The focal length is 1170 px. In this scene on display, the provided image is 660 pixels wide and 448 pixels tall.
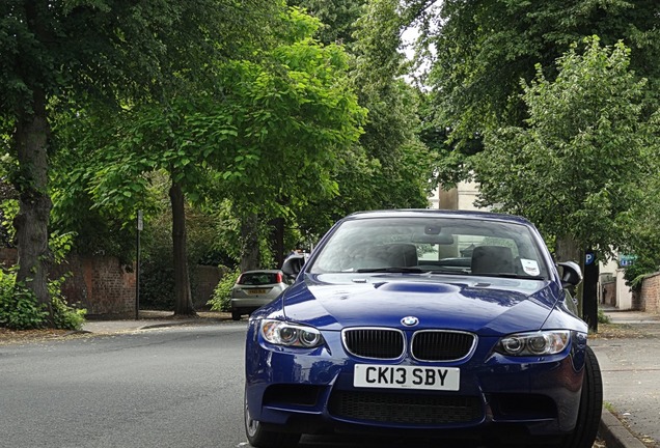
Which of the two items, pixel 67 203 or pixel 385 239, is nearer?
pixel 385 239

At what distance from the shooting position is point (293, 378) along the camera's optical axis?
6.59 metres

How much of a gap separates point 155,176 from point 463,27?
58.4 ft

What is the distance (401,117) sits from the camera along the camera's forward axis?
4381 centimetres

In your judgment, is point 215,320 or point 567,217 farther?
point 215,320

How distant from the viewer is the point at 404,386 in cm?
641

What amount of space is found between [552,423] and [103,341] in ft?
46.7

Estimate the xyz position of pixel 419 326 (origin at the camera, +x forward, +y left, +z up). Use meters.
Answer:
(6.54, -0.50, -0.57)

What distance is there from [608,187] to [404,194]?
83.1 ft

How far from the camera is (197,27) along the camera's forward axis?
23516 mm

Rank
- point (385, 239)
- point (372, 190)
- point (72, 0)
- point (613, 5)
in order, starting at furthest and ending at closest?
point (372, 190) > point (613, 5) > point (72, 0) > point (385, 239)

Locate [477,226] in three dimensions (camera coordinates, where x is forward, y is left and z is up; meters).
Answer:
(8.63, -1.09, -0.02)

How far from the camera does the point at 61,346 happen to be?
1830 cm

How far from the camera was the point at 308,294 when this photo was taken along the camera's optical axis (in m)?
7.24

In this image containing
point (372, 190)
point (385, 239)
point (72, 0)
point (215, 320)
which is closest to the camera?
point (385, 239)

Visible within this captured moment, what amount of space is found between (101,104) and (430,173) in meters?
22.9

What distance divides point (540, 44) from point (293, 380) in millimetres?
22635

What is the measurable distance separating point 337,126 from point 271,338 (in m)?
24.2

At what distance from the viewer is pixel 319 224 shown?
47219 millimetres

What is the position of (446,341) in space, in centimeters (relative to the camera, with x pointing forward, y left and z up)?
(654, -65, -66)

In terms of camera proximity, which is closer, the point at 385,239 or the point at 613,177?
the point at 385,239

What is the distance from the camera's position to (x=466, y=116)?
32.8 metres

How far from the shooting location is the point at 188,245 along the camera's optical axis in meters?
47.4
